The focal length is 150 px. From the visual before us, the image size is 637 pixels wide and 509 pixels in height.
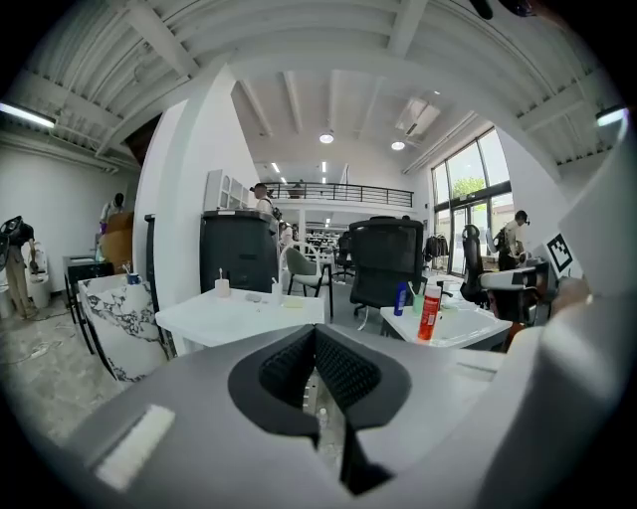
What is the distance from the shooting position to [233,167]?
2.357m

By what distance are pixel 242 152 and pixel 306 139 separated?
430.1cm

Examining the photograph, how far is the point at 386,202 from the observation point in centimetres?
627.5

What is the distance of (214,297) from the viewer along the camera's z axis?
0.758m

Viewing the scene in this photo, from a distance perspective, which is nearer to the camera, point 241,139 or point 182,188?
point 182,188

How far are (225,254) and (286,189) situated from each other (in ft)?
20.944

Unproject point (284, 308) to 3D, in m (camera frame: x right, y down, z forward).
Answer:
(-0.164, 0.289, 0.739)

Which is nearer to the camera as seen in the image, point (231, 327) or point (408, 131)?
point (231, 327)

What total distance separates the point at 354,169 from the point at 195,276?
6973 millimetres

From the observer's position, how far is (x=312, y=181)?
657.8cm

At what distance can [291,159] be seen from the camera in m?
5.837

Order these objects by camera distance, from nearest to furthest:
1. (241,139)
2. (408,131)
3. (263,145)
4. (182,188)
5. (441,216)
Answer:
(182,188) → (241,139) → (408,131) → (441,216) → (263,145)

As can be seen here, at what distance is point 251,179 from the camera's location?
10.403 feet

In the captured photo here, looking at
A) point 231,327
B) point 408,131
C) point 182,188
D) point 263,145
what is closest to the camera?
point 231,327

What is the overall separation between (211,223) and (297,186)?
6.268 metres

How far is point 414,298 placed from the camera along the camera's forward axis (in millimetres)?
748

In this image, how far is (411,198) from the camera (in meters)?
6.197

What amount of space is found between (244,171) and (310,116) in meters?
4.909

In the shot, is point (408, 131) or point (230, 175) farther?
point (408, 131)

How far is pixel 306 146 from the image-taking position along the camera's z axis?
5.757 m

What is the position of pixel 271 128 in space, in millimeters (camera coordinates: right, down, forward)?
(-1979, -5508, 5393)

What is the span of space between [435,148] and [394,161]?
209.6cm

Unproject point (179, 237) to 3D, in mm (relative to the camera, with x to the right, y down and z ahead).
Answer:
(-842, -97, 739)
